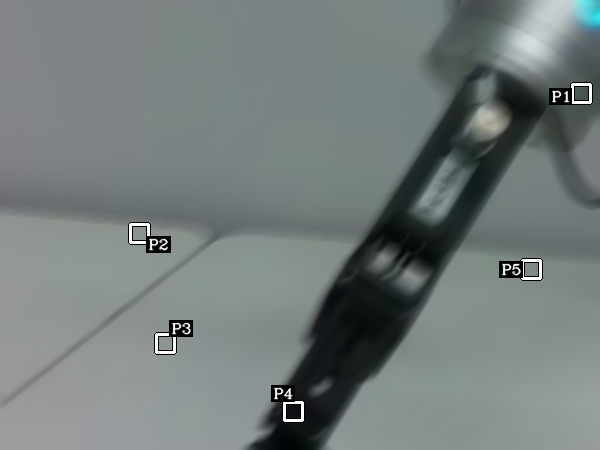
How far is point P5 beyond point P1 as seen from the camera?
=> 39.3 centimetres
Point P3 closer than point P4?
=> Nope
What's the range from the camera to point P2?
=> 88.2 centimetres
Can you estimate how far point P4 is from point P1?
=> 14.1 centimetres
